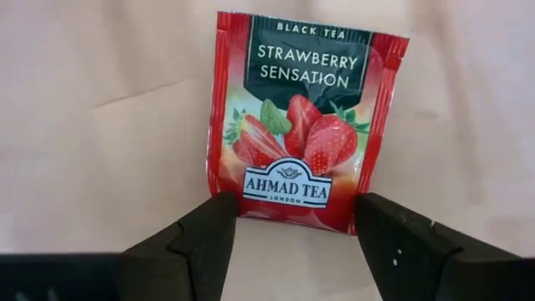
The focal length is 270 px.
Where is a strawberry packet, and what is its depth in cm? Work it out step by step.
Location: (305, 73)
Endpoints: (281, 221), (313, 23)
Size in pixels = sqrt((313 - 281)^2 + (221 - 23)^2) = 201 px
Real size ≈ 7.0 cm
Distance = focal length * real size / size in pixels = 270 * 7.0 / 201 = 9.4 cm
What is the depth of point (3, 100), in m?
0.104
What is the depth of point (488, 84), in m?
0.102
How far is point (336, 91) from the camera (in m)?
0.091
